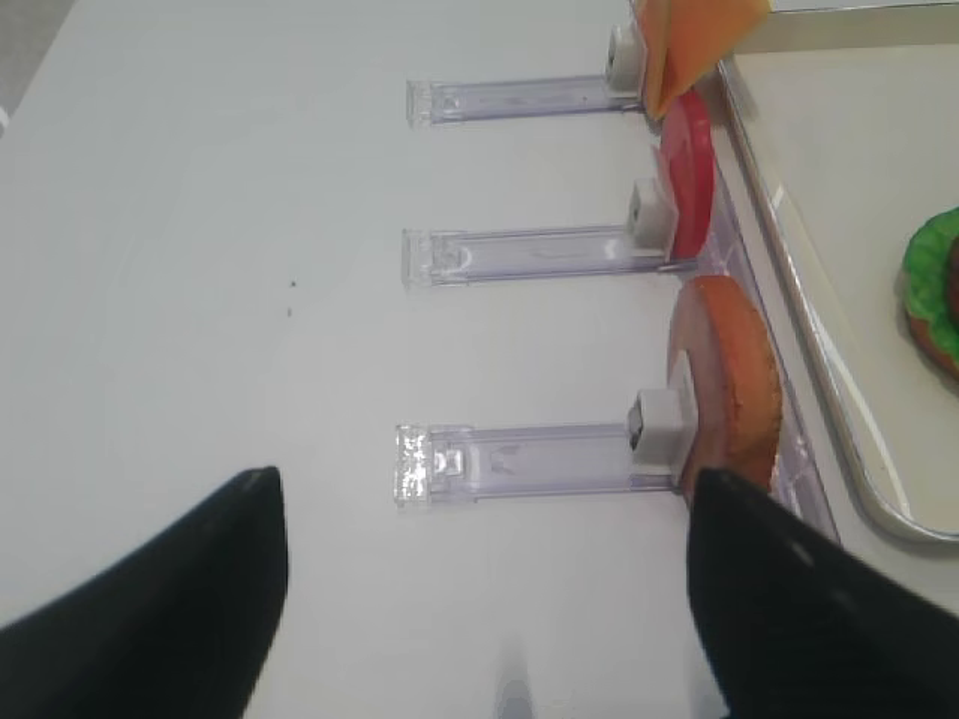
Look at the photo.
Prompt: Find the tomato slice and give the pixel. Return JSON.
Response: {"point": [690, 193]}

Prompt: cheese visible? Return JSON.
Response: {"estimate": true}

